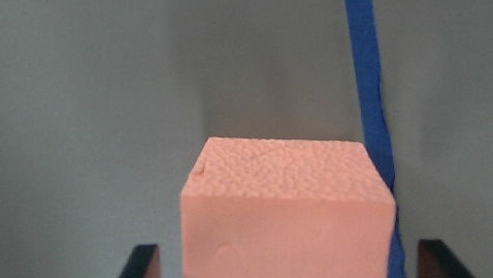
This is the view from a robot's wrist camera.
in gripper frame, up/down to the soft orange foam cube at 288,218? Use centimeters. Just the number. Positive means down.
Answer: -2.6
Along the viewing direction, how far away is the soft orange foam cube at 288,218? Use centimeters. Just the number.
Answer: 12.6
